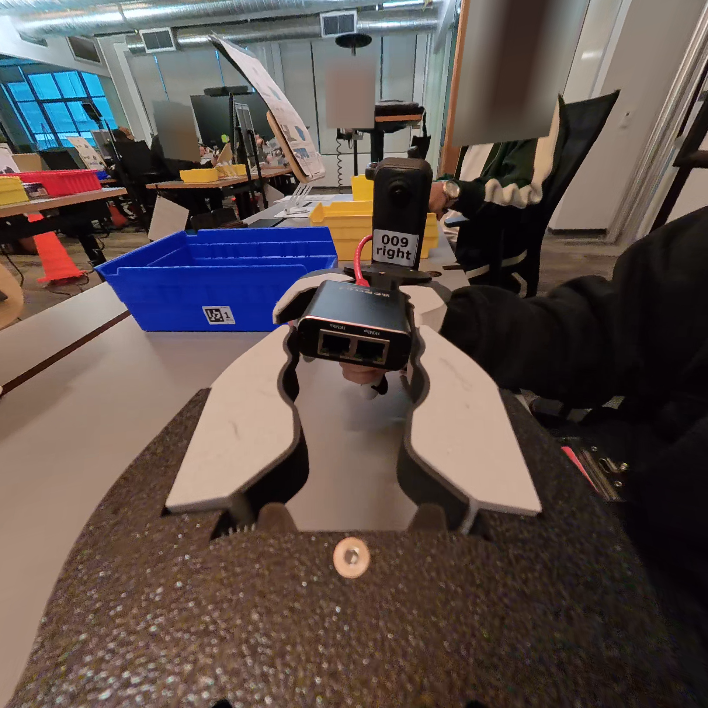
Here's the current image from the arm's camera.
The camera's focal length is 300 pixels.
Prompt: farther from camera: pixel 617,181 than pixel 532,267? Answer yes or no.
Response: yes

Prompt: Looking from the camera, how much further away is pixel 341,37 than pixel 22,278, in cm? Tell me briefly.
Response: Seen from the camera, pixel 341,37 lies further off than pixel 22,278 by about 73.4 centimetres.

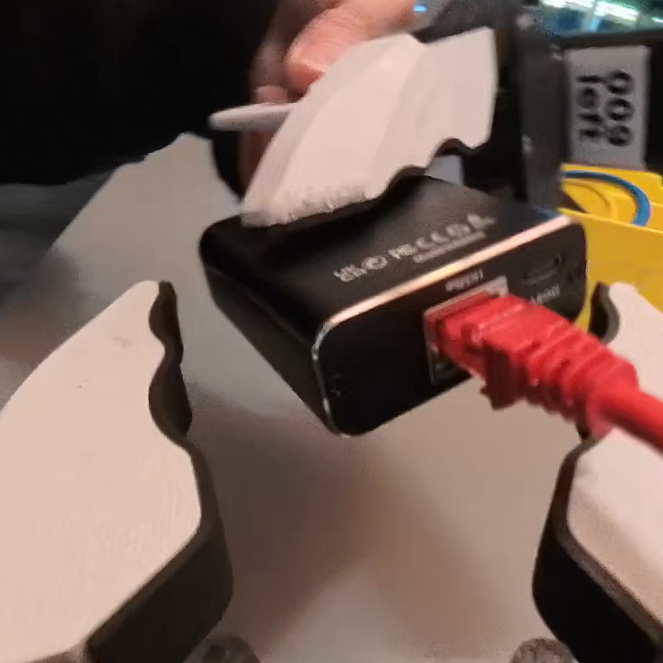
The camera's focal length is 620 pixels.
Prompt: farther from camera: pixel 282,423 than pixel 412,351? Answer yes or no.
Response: yes

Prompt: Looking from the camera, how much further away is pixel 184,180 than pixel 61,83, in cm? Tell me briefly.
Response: Seen from the camera, pixel 184,180 lies further off than pixel 61,83 by about 30.4 centimetres.

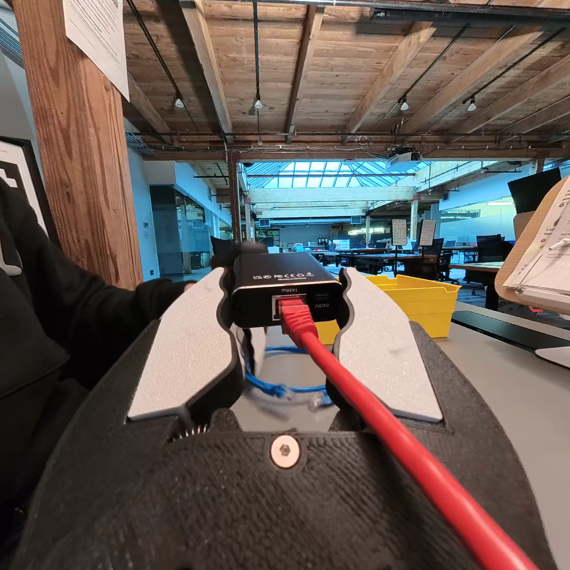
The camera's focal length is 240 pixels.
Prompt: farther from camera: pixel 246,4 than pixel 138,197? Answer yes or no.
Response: no

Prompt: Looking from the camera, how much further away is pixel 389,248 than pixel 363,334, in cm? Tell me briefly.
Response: Seen from the camera, pixel 389,248 lies further off than pixel 363,334 by about 444.5 centimetres.

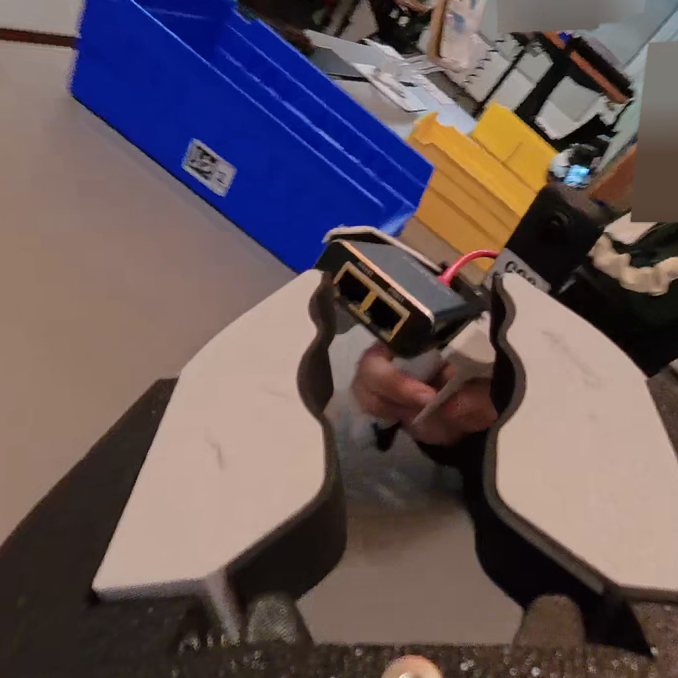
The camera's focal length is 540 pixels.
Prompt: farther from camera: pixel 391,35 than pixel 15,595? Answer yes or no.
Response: yes

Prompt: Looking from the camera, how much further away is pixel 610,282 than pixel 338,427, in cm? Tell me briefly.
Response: Seen from the camera, pixel 610,282 lies further off than pixel 338,427 by about 68.9 centimetres.

